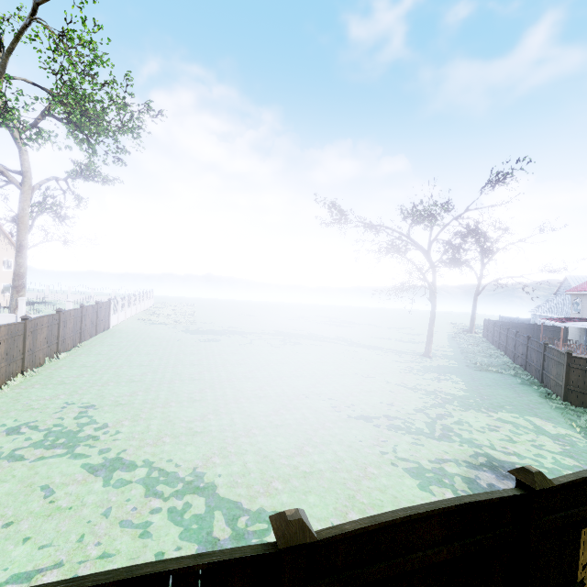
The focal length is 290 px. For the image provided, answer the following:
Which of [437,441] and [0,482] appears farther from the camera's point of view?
[437,441]

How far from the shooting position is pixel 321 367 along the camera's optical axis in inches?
683

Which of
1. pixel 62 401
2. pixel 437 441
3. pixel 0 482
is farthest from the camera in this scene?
pixel 62 401

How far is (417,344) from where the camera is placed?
2973 centimetres

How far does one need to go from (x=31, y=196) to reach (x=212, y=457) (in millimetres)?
33734

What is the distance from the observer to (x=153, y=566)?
2178 millimetres

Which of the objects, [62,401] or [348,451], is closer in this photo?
[348,451]

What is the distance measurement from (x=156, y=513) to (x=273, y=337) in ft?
69.0

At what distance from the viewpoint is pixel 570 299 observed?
137 ft

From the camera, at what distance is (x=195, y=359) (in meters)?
17.0

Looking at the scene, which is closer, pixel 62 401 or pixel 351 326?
pixel 62 401

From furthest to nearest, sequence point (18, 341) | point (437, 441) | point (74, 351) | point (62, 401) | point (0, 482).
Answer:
point (74, 351) > point (18, 341) > point (62, 401) > point (437, 441) > point (0, 482)

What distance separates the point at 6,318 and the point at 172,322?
1316 cm

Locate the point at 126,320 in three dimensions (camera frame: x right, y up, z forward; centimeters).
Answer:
(-1745, -282, 3059)

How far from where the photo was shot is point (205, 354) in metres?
18.5

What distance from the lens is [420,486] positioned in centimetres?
705

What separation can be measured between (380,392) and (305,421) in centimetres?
510

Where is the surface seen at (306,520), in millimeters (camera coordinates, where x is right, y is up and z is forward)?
(116, -1974, 2553)

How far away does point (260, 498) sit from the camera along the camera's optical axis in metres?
6.28

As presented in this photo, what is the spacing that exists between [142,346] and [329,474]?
16412mm

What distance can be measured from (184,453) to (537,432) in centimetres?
1196

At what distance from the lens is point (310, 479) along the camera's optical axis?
7035mm

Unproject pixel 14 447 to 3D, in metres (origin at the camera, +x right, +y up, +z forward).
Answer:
(-7.11, -3.91, 7.47)
